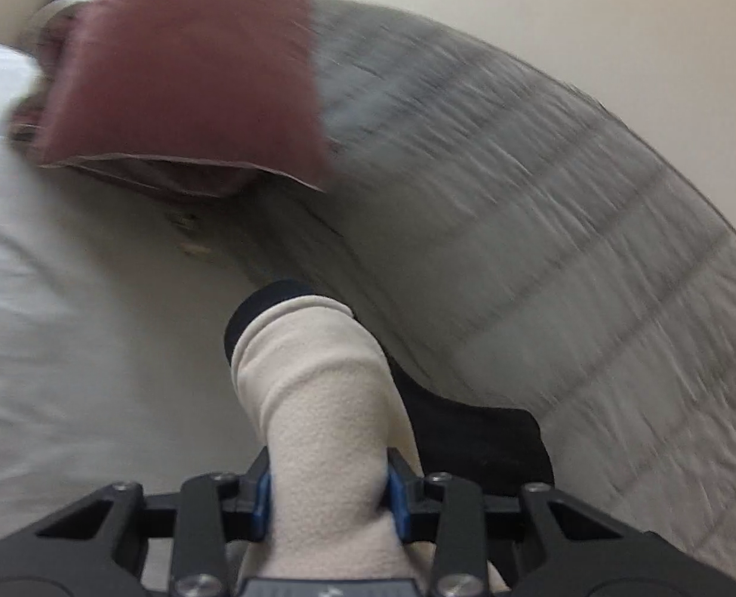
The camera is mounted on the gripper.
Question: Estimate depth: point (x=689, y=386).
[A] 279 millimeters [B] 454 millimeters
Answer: B

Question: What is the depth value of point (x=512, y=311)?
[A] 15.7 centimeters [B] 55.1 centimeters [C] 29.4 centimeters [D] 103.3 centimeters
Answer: B

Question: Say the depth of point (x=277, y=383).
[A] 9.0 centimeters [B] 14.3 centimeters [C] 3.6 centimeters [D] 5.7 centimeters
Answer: B

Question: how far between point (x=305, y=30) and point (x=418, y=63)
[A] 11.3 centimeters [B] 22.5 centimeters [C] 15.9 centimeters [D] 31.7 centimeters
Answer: D

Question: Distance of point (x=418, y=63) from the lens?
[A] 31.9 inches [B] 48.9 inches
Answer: A

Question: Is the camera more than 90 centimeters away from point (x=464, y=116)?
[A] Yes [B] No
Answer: B

